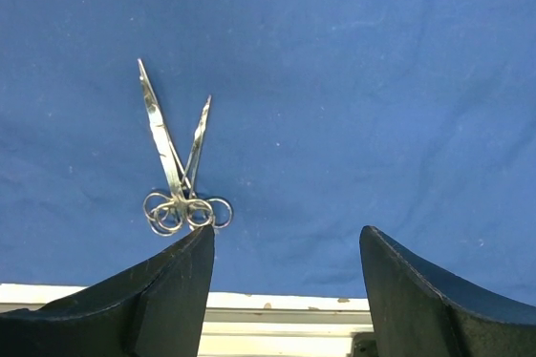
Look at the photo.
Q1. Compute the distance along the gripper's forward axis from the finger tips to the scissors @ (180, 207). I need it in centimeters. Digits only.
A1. 12.1

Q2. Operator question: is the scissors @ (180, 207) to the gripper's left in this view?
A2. Yes

